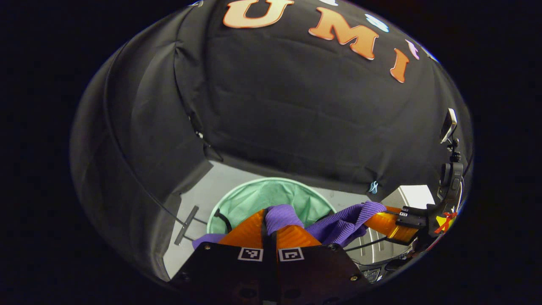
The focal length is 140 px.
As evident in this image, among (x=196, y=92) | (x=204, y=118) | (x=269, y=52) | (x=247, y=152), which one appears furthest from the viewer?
(x=247, y=152)

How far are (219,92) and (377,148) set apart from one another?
935 mm

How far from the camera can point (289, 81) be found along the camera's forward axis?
0.528 metres

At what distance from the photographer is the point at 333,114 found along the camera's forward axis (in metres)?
0.621

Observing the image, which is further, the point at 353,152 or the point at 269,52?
the point at 353,152

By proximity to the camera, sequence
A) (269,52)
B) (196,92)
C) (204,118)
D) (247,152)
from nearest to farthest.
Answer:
1. (269,52)
2. (196,92)
3. (204,118)
4. (247,152)

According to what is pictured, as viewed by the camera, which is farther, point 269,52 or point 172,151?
point 172,151

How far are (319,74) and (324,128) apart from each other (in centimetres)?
33.0

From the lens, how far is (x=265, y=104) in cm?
63.7

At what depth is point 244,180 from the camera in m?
0.989

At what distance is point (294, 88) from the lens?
55.4 centimetres

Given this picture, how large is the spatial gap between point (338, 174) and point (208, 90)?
100.6 cm

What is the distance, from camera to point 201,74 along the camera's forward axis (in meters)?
0.488

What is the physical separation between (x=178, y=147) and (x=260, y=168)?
0.619m

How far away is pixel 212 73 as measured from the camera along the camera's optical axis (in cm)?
48.4

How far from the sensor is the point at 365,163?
0.723 meters

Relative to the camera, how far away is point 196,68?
45.1 centimetres

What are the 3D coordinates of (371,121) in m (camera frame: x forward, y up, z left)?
(0.543, 0.192, -0.524)

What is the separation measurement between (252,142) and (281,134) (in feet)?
0.649

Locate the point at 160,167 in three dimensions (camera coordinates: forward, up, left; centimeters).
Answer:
(60.0, -8.9, 65.5)

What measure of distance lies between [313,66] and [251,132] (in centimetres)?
53.2

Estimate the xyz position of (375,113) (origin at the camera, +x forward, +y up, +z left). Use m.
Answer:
(0.506, 0.234, -0.531)

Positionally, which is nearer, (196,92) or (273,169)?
(196,92)
